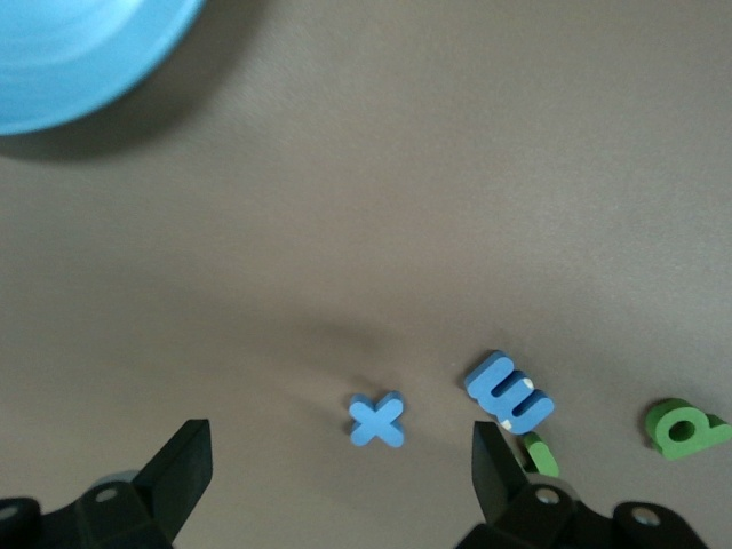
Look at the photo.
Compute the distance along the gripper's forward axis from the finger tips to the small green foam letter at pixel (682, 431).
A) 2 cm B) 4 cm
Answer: B
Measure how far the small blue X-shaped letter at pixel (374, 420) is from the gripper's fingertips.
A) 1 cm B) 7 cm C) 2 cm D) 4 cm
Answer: D
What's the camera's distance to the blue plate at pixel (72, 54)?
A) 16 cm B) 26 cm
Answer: A
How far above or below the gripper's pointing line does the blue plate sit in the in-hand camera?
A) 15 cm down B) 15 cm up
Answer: B
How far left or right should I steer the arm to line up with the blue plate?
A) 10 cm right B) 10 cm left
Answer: B
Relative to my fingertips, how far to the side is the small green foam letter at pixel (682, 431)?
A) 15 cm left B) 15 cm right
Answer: B
